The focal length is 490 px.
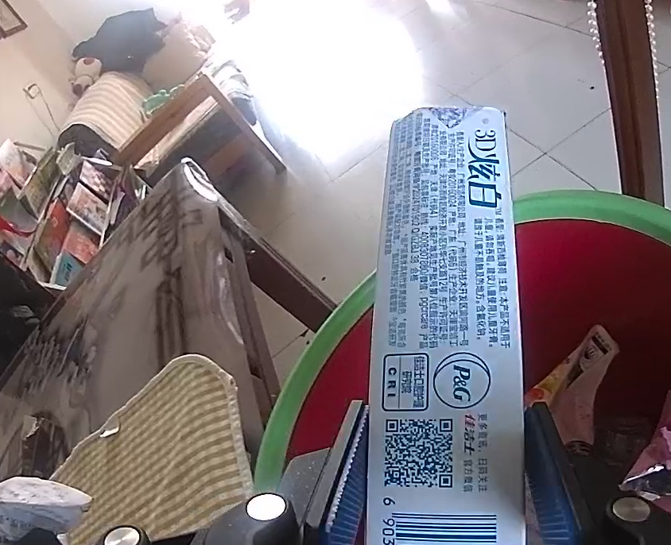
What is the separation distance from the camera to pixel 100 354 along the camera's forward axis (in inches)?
21.60

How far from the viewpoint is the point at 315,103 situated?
2.51 metres

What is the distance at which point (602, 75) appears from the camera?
1.42 m

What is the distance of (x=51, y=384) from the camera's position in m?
0.62

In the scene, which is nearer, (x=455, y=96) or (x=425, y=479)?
(x=425, y=479)

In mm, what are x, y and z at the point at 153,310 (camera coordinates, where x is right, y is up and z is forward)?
(-205, -39, 517)

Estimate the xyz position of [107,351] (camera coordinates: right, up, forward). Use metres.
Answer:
(-0.278, -0.088, 0.539)

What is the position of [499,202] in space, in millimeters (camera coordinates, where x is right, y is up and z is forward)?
(44, 19, 126)

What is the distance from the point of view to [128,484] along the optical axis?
378mm

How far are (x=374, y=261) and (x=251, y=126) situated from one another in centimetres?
95.6

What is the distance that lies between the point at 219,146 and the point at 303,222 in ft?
1.89

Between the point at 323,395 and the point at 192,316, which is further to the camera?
the point at 192,316

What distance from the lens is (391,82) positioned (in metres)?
2.19

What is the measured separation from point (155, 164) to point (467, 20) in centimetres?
165.5

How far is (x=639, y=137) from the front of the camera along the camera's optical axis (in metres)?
0.34

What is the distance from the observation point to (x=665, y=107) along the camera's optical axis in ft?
3.89

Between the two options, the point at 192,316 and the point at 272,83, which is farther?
the point at 272,83

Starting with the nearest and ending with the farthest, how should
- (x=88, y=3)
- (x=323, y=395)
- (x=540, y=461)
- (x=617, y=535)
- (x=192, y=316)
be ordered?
(x=617, y=535) → (x=540, y=461) → (x=323, y=395) → (x=192, y=316) → (x=88, y=3)

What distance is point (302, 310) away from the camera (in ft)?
3.02

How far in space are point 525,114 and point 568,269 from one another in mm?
1479

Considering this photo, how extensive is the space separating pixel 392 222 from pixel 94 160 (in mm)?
2083

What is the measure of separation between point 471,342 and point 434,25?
2651 millimetres

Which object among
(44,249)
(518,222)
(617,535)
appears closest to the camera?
(617,535)
